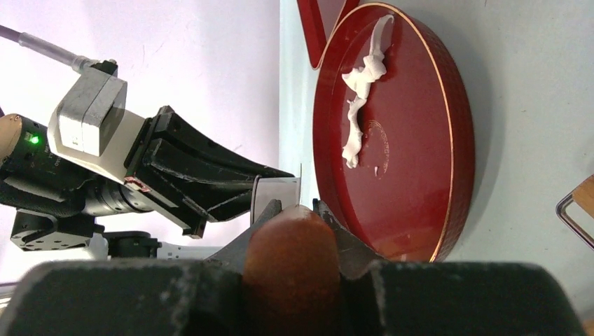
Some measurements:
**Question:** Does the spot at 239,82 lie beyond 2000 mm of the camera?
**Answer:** No.

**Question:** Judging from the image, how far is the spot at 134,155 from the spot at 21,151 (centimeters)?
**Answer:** It's about 7.4 cm.

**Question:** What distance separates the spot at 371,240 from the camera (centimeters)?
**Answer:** I'd estimate 37.7 cm.

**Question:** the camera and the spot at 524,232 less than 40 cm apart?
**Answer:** Yes.

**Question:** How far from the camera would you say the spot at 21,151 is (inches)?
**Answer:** Looks like 8.3 in.

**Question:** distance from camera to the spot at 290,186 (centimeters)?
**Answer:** Close to 24.3 cm.

